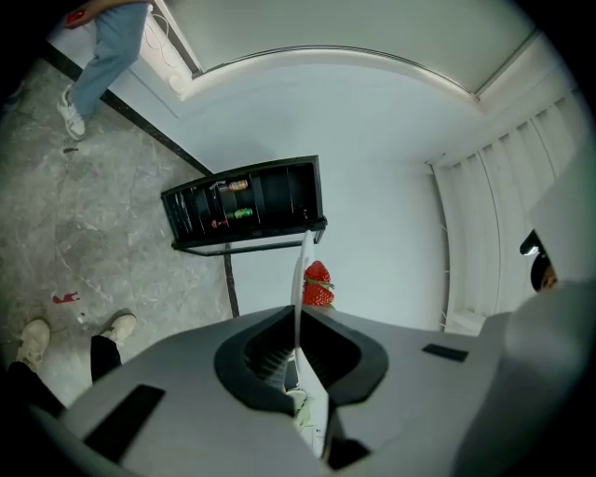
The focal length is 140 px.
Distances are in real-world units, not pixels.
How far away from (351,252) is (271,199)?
91.7cm

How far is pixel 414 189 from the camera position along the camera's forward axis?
1.316 metres

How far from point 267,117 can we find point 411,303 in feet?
7.201

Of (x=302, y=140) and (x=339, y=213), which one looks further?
(x=339, y=213)

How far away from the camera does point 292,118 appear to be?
0.742 metres

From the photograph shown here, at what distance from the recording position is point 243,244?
113.7 centimetres

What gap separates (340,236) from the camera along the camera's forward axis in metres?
1.357

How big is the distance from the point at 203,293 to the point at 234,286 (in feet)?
1.284

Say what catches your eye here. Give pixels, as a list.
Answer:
- plate (300, 280)
- strawberries (318, 284)

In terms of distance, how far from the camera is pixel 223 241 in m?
0.781

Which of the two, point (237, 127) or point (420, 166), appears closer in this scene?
point (237, 127)

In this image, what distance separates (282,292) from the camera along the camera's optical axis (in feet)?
4.458

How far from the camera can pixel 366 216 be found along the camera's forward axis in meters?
1.348

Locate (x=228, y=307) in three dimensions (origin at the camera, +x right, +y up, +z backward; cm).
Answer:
(-73.7, -73.6, -131.4)

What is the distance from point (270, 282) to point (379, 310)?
1.207 meters

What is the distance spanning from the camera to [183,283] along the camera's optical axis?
2.743ft

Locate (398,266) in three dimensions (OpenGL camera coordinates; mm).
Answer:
(1070, -304, -1309)
